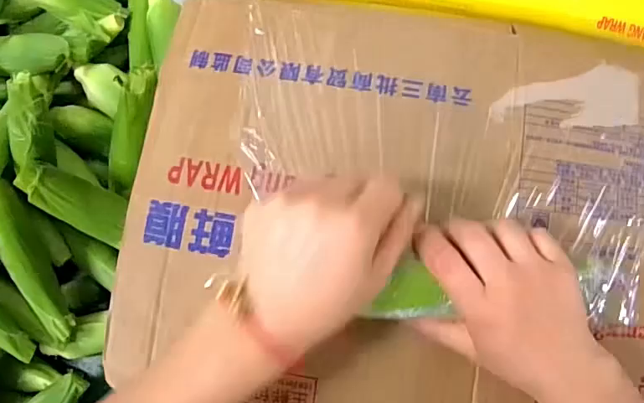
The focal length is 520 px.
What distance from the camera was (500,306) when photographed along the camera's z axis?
0.963 feet

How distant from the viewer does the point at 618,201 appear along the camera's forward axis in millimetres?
364

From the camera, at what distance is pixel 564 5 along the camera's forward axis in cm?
40.8

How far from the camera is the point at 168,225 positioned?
1.275 ft

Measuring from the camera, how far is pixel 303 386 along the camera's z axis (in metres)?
0.355

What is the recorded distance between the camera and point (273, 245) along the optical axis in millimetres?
277

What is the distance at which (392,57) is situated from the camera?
1.335 ft

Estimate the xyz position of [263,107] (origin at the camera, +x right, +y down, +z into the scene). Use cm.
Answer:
(-4.8, -7.4, 40.6)

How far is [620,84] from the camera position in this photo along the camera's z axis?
1.245 ft

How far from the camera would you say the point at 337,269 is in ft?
0.874
